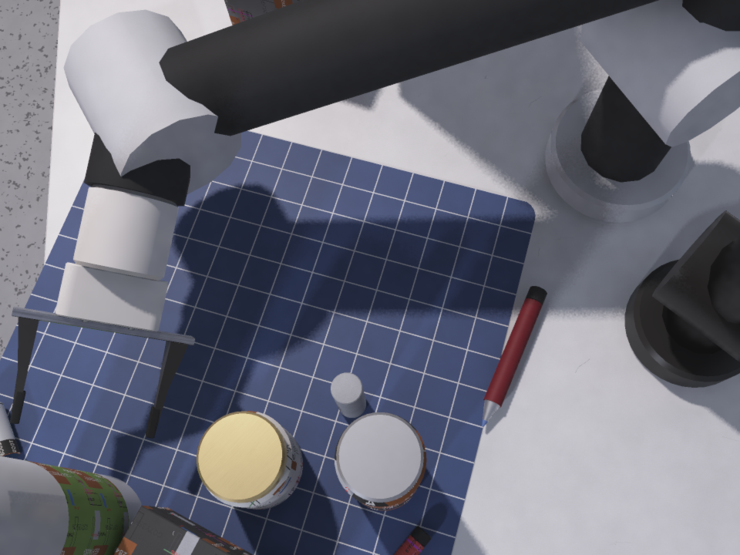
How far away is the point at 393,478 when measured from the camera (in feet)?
1.62

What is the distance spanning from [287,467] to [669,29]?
42.1 cm

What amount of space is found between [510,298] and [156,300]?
0.32 meters

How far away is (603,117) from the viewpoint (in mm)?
627

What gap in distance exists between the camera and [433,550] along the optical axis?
2.024 ft

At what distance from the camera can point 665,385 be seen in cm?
65.5

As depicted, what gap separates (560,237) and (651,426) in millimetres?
189

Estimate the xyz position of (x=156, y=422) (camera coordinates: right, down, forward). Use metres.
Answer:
(-0.170, 0.115, 0.588)

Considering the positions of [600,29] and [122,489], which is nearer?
[600,29]

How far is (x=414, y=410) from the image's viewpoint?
0.66 m

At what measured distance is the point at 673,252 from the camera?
2.281 ft

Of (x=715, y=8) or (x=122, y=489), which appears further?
(x=122, y=489)

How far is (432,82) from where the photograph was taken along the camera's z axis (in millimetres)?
763

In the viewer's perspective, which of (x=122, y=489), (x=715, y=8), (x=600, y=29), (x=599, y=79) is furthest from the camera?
(x=599, y=79)

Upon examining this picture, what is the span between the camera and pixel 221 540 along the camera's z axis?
23.81 inches

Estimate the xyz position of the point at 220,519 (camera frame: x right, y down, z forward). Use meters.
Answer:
(-0.127, 0.207, 0.631)

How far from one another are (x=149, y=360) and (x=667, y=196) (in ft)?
1.64
